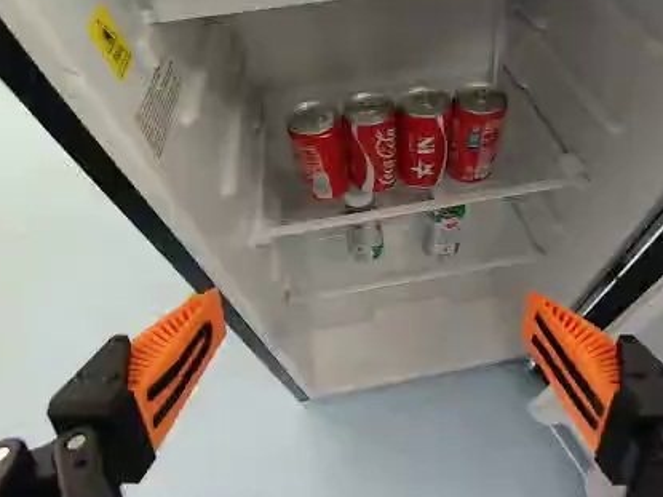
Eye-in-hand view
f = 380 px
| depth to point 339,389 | 70.1 centimetres. |
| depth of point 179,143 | 29.2 centimetres. |
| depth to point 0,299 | 94.8 centimetres. |
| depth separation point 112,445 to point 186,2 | 12.5 centimetres. |
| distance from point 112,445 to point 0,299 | 107.5 centimetres. |
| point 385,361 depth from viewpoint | 71.0 centimetres. |
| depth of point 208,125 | 35.1 centimetres. |
